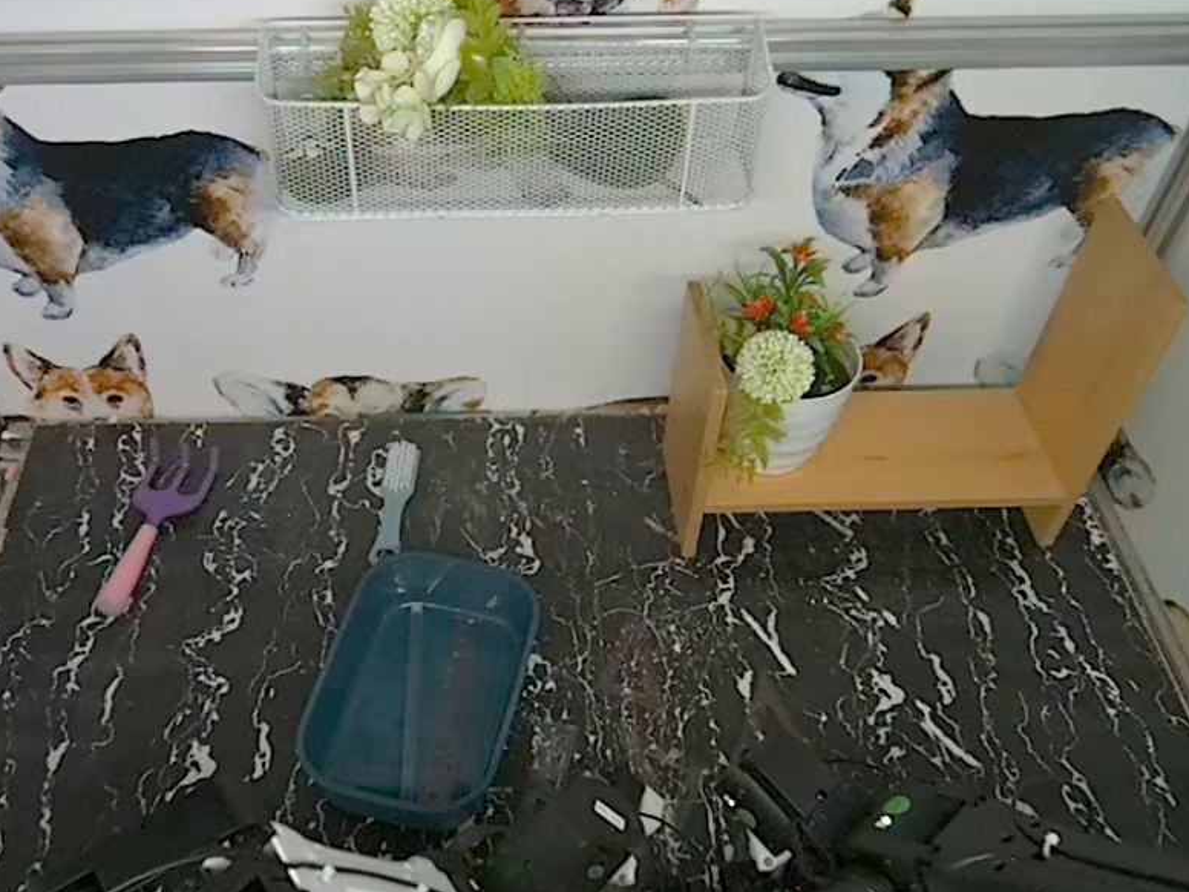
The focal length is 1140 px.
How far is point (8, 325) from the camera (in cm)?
117.5
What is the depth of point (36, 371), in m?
1.226
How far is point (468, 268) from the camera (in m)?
1.125
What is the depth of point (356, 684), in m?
1.015
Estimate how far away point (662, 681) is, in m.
1.034
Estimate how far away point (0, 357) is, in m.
1.200
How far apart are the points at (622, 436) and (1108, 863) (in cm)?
74.5
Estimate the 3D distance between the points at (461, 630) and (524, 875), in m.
0.378
